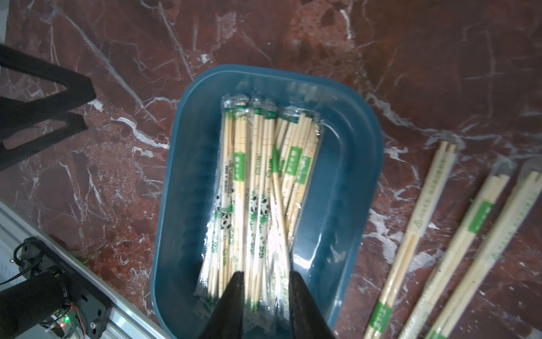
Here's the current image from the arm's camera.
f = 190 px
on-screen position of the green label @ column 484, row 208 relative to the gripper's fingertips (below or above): above
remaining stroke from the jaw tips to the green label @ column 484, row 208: 68 mm
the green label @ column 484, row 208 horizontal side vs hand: right
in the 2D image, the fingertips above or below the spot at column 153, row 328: above
